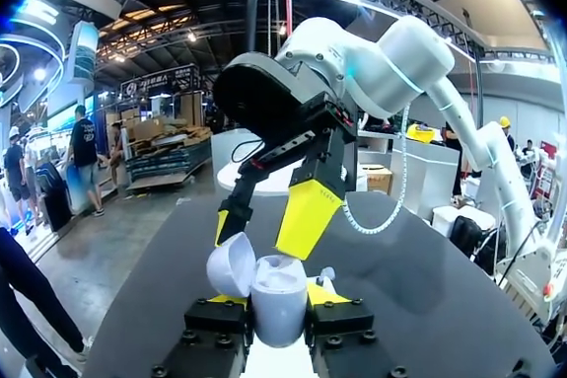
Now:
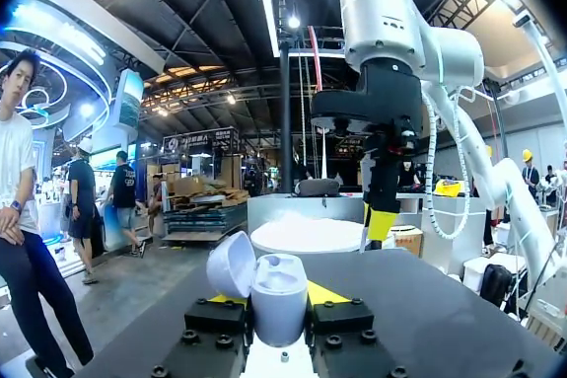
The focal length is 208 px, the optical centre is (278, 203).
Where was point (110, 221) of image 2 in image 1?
[74, 183]
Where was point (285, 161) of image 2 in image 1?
hidden
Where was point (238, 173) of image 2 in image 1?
[199, 110]
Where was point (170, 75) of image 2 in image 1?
[127, 20]
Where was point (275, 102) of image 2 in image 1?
[239, 37]
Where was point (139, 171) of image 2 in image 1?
[98, 122]
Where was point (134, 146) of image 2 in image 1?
[91, 98]
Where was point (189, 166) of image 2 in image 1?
[149, 108]
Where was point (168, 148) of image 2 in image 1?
[126, 94]
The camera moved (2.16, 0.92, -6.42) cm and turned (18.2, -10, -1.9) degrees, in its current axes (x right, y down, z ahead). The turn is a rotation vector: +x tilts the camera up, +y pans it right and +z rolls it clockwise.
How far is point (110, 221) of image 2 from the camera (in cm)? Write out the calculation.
Same point in image 1: (74, 183)
Lens distortion: too large to triangulate
Depth by eye ≈ 207.4 cm
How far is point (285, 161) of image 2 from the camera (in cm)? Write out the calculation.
Same point in image 1: hidden, so can't triangulate
Depth by eye ≈ 280.3 cm
